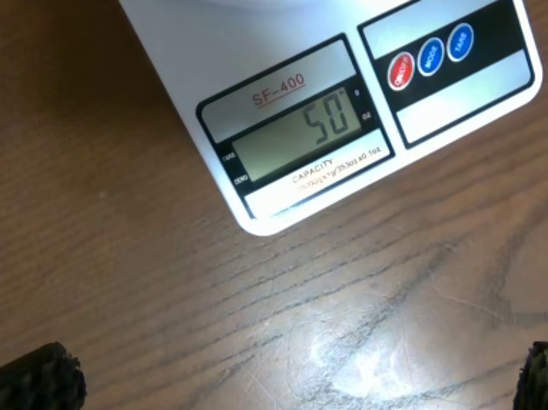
Input: The white digital scale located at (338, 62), left of the hand or right of it?
Output: right
Input: Estimate the straight-line distance from the gripper tips to the display. (Unit: cm)
Output: 12.0
Input: how about the white digital scale, up or down from the gripper axis in the gripper cam?
Output: up
Input: how far ahead along the gripper direction is the white digital scale
(Unit: cm)
Output: 12.4
